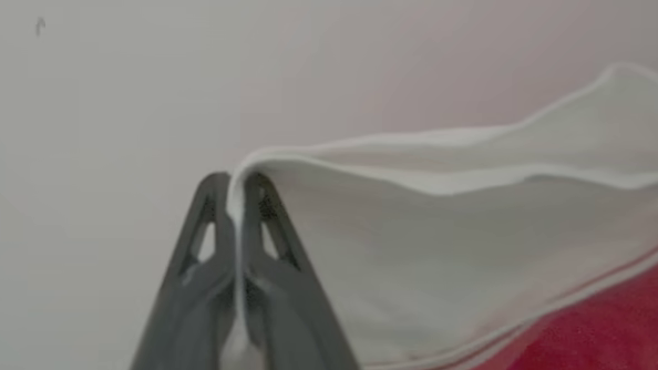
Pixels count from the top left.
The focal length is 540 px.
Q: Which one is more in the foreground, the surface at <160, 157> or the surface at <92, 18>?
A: Should be the surface at <92, 18>.
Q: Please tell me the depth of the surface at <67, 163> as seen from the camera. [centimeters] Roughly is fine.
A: About 33 cm.
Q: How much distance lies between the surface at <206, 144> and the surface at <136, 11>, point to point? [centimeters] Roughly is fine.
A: ~9 cm
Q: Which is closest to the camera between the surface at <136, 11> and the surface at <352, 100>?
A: The surface at <136, 11>, it seems.
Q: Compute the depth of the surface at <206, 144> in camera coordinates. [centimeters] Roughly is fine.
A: About 35 cm from the camera.
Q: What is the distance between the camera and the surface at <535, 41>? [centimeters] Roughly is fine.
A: Roughly 35 cm from the viewpoint.
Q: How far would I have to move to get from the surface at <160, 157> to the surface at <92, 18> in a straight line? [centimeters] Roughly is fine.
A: Best guess: 10 cm.
